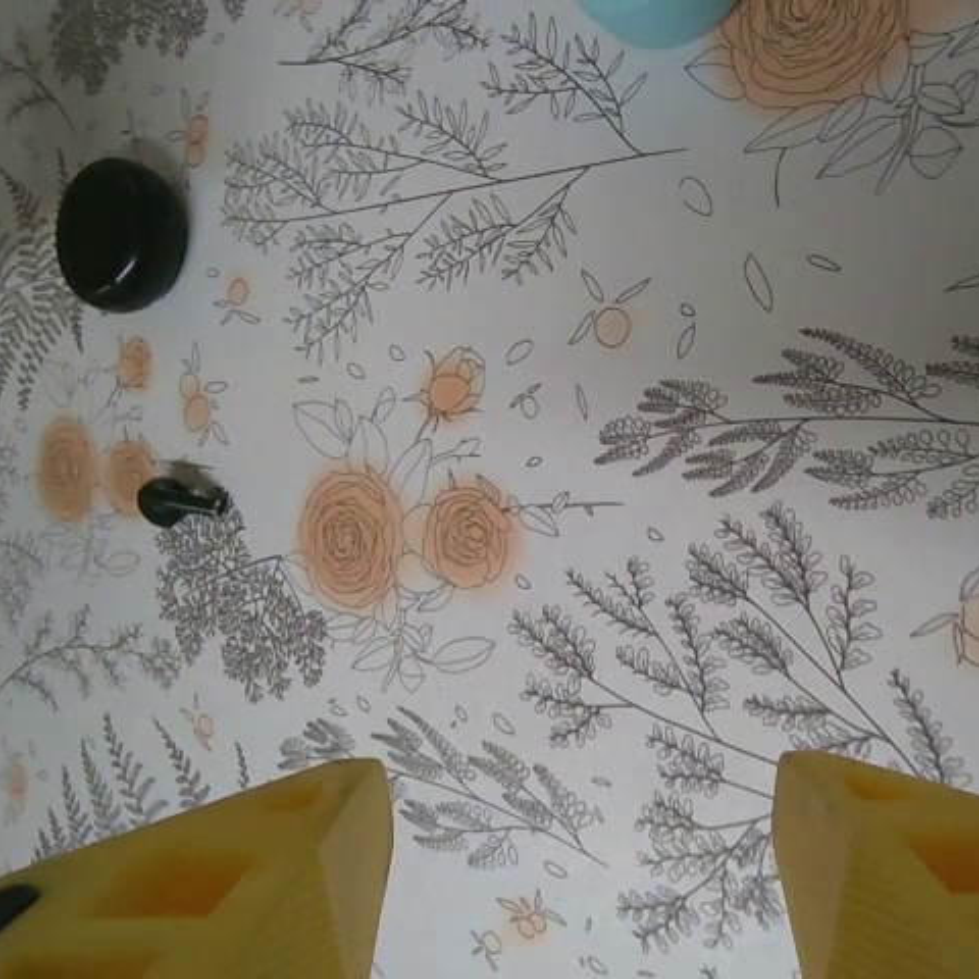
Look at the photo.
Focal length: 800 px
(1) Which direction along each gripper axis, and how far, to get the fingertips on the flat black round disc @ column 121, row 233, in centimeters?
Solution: left: 14.1, up: 4.0, forward: 18.9
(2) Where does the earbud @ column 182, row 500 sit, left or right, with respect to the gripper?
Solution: left
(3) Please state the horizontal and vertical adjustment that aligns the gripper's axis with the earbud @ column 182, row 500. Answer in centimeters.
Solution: left: 12.2, down: 3.7
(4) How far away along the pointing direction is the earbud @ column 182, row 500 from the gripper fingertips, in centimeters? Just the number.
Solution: 15.5
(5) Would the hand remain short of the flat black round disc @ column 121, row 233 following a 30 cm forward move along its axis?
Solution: no
